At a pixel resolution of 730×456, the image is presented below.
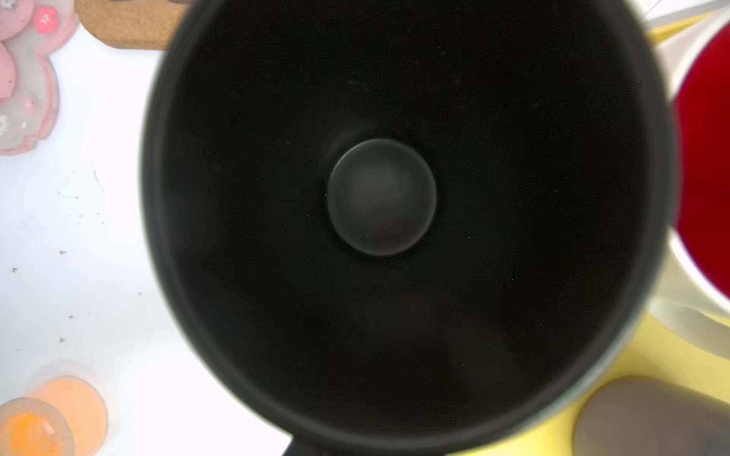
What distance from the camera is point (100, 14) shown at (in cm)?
14.5

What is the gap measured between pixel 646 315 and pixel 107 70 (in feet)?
1.111

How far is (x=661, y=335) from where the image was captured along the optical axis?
0.145 m

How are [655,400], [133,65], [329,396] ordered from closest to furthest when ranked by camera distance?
[329,396]
[655,400]
[133,65]

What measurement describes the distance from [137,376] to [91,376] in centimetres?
2.8

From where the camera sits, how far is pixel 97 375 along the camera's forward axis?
154mm

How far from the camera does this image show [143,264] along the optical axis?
0.152 metres

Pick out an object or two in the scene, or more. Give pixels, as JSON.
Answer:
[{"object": "small orange ring", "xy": [39, 426]}]

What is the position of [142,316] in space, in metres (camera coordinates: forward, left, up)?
(0.153, 0.131, -0.053)

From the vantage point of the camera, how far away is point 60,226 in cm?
15.3

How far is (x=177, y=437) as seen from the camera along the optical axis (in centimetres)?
15.4

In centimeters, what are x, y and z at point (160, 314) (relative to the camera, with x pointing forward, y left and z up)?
(15.3, 12.0, -5.2)

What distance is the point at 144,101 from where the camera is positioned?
0.495 ft

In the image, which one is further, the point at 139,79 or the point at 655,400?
the point at 139,79

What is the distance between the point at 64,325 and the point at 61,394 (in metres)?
0.036

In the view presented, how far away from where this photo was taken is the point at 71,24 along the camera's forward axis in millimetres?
148

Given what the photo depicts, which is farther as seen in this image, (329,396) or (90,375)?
(90,375)

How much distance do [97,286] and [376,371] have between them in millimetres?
185
